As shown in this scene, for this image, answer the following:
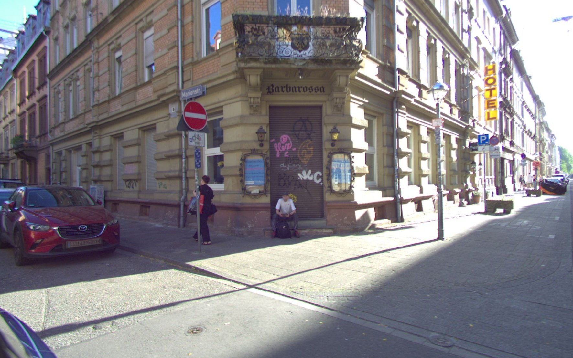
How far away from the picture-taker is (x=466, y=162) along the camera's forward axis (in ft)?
58.8

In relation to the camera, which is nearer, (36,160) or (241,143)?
(241,143)

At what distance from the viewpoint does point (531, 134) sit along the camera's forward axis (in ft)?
164

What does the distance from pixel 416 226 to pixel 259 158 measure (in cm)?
476

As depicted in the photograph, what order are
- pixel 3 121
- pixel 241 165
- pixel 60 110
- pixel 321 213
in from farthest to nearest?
pixel 3 121, pixel 60 110, pixel 321 213, pixel 241 165

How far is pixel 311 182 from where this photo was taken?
9000 millimetres

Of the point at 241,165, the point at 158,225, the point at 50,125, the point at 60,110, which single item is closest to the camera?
the point at 241,165

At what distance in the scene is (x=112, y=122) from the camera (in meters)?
14.1

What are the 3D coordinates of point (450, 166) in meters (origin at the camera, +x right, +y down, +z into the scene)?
(8.15, -0.61, 16.04)

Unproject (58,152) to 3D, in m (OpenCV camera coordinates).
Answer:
(-14.78, -1.65, 20.83)

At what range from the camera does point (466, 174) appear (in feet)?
58.8

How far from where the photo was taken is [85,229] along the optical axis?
6350mm

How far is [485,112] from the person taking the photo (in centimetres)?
2039

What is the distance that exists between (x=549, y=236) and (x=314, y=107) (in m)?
6.48

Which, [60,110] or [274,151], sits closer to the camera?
[274,151]

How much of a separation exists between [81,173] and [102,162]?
216 inches

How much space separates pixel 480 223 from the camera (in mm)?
9806

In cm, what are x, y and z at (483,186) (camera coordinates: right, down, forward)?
(1103, 43, 1814)

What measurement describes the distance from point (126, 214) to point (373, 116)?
10.0 m

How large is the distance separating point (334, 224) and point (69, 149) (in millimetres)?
18242

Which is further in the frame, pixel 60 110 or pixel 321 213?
pixel 60 110

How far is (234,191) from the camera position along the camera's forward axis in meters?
8.72

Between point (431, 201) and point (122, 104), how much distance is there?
43.4 feet
